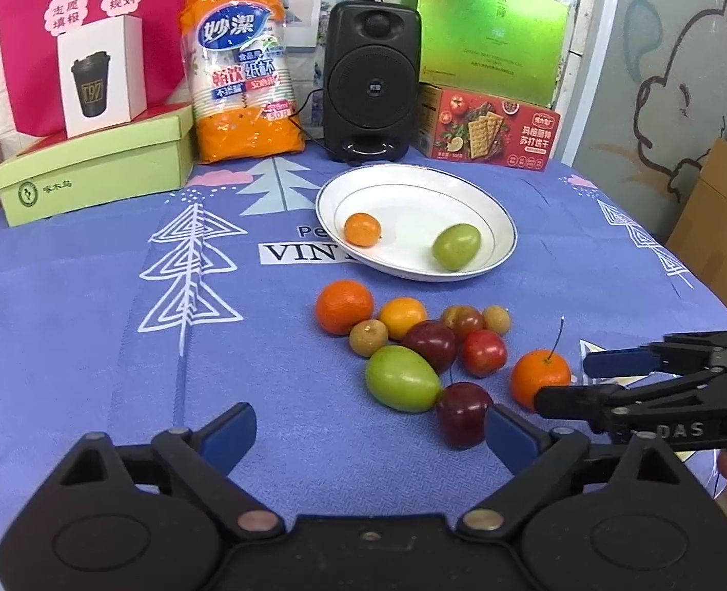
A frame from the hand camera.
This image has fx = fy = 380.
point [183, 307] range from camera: 10.4 inches
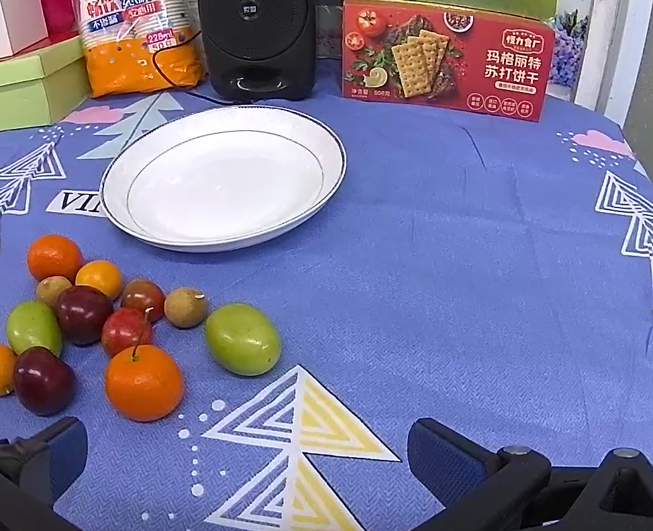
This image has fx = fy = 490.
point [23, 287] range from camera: 12.4 inches
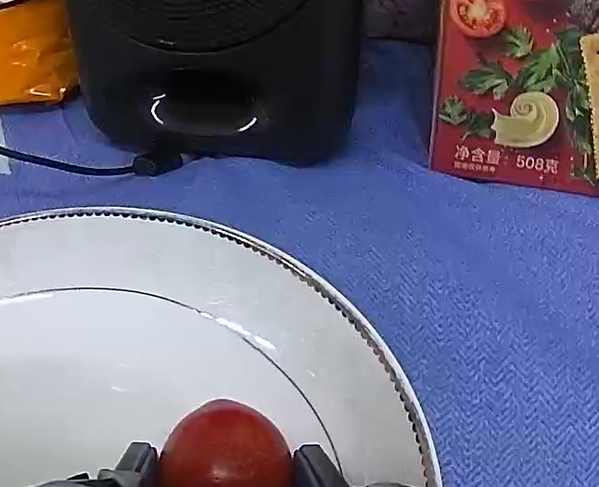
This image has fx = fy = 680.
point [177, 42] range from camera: 9.9 inches
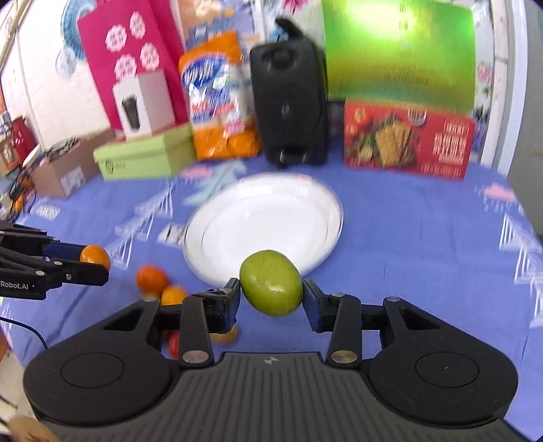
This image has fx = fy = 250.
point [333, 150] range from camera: 18.5 inches
